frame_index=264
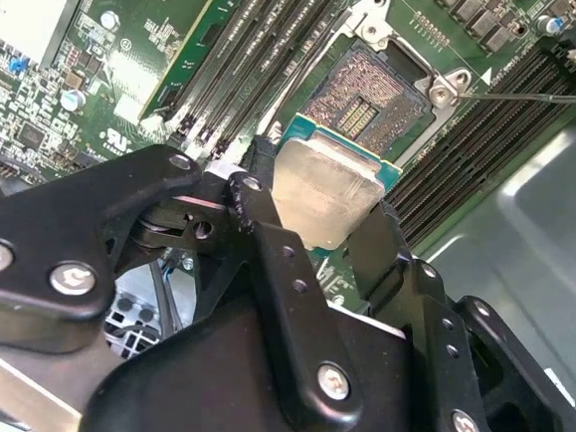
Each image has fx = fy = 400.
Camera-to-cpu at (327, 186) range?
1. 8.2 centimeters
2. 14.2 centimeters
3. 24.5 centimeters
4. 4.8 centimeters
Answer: 2.
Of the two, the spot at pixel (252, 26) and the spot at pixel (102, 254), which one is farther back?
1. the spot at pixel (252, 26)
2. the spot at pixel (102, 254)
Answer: 1.
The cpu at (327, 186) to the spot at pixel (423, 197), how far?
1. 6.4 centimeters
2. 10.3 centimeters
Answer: 2.
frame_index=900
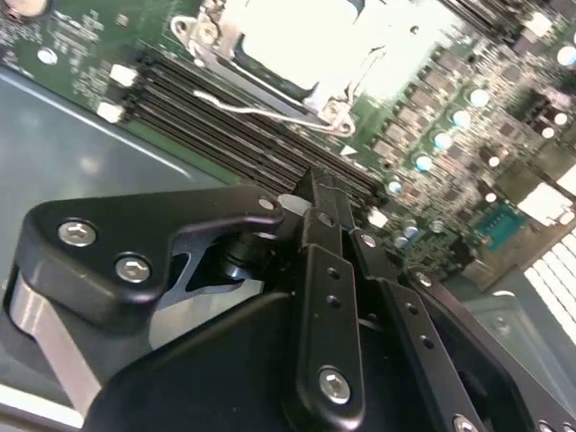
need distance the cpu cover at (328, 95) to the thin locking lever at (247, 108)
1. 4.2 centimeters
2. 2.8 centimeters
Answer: 1.
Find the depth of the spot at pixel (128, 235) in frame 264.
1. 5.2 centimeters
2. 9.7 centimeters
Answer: 2.
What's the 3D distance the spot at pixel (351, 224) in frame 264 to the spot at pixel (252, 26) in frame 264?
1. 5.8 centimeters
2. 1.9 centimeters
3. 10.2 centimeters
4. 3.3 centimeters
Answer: 3.
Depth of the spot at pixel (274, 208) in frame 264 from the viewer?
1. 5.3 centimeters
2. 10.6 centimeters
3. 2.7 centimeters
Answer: 2.
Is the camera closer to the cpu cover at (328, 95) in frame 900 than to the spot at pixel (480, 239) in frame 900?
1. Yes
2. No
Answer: 1.
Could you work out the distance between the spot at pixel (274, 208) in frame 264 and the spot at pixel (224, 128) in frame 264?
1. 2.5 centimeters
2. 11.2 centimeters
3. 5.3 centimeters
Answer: 2.
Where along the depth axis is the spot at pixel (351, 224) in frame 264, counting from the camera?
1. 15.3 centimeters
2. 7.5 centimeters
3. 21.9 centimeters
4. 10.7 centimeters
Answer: 1.
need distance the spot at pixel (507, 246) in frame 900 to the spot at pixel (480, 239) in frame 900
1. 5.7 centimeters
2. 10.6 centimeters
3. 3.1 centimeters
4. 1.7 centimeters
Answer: 4.
